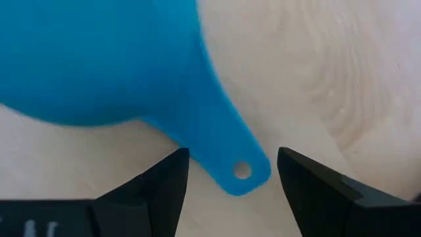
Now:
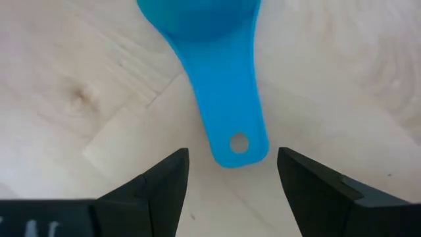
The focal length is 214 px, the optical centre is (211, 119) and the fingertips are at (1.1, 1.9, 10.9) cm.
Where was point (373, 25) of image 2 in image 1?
[320, 32]
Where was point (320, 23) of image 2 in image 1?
[273, 19]
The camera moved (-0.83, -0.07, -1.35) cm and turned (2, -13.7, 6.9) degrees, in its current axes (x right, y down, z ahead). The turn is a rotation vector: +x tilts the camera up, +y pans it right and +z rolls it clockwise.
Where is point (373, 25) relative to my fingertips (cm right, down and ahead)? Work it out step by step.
Match in image 1: (320, 32)
Lens distortion: small
Without the rotation = (320, 32) rotated by (-2, 13.7, -6.9) degrees = (379, 10)
Parallax in y = 10 − 25 = -15 px
Pixels from centre = 10 − 119 = -109 px
Depth = (focal length × move down − pixels from centre × move ahead) ÷ parallax = (214 × (-0.07) − (-109) × (-1.35)) ÷ (-15) = (-14.98 − 147.15) ÷ (-15) = -162.13 ÷ (-15) = 10.8 cm
Right of the camera = (x − centre x) × depth ÷ focal length = (373 − 211) × 10.8 ÷ 214 = 8.2 cm
Down from the camera = (y − centre y) × depth ÷ focal length = (25 − 119) × 10.8 ÷ 214 = -4.7 cm
Offset = (right, down, depth) − fingertips = (8.2, -4.7, 10.8) − (1.1, 1.9, 10.9) = (7.1, -6.6, -0.1) cm
Would closing now pinch that exact spot? no
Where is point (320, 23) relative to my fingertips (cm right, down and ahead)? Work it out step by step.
Match in image 1: (273, 19)
Lens distortion: small
Without the rotation = (273, 19) rotated by (-2, 13.7, -6.9) degrees = (318, 8)
Parallax in y = 8 − 23 = -15 px
Pixels from centre = 8 − 119 = -111 px
Depth = (focal length × move down − pixels from centre × move ahead) ÷ parallax = (214 × (-0.07) − (-111) × (-1.35)) ÷ (-15) = (-14.98 − 149.85) ÷ (-15) = -164.83 ÷ (-15) = 11.0 cm
Right of the camera = (x − centre x) × depth ÷ focal length = (320 − 211) × 11.0 ÷ 214 = 5.6 cm
Down from the camera = (y − centre y) × depth ÷ focal length = (23 − 119) × 11.0 ÷ 214 = -4.9 cm
Offset = (right, down, depth) − fingertips = (5.6, -4.9, 11.0) − (1.1, 1.9, 10.9) = (4.5, -6.8, 0.1) cm
Would closing now pinch that exact spot? no
